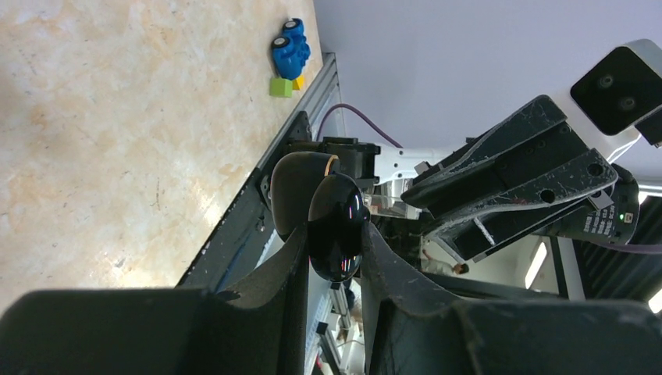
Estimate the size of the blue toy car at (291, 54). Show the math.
Actual span ≈ 8.5 cm
Edges: (283, 24), (297, 76)
Apparent span = sqrt((297 - 283)^2 + (76 - 24)^2) = 54 px
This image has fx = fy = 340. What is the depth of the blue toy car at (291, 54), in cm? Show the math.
Depth = focal length * actual span / apparent span = 340 * 8.5 / 54 = 53.5 cm
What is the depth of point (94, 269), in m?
0.269
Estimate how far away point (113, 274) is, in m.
0.287
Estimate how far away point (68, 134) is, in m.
0.239
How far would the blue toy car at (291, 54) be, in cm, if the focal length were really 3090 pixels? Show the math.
Depth = focal length * actual span / apparent span = 3090 * 8.5 / 54 = 486.4 cm
